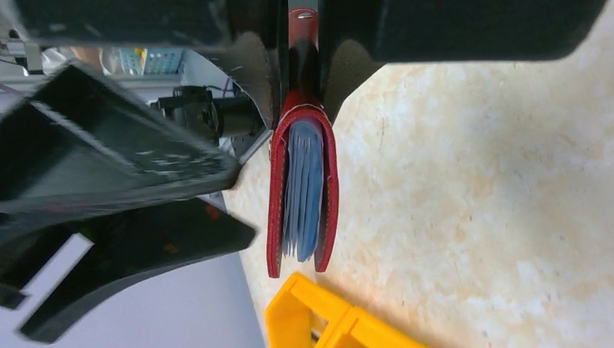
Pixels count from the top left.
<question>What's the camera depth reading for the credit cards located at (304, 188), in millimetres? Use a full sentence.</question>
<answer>From the viewpoint of this photo, the credit cards located at (304, 188) is 111 millimeters away.</answer>
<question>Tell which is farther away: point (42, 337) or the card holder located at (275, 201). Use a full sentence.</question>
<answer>Between point (42, 337) and the card holder located at (275, 201), the one lying at greater depth is point (42, 337).</answer>
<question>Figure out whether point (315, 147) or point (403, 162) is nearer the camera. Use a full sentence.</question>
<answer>Comparing point (403, 162) and point (315, 147), the smaller distance from the camera belongs to point (315, 147).</answer>
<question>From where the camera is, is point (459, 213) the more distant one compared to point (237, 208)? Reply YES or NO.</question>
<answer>NO</answer>
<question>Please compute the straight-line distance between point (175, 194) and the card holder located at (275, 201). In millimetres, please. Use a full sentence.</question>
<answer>As the crow flies, point (175, 194) to the card holder located at (275, 201) is 43 millimeters.</answer>
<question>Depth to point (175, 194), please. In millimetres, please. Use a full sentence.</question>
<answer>Looking through the camera, point (175, 194) is about 130 millimeters away.</answer>
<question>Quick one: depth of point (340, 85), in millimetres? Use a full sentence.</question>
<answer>The range from the camera to point (340, 85) is 100 millimeters.</answer>
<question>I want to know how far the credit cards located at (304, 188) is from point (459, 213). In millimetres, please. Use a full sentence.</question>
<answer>The estimated distance from point (459, 213) to the credit cards located at (304, 188) is 233 millimeters.</answer>
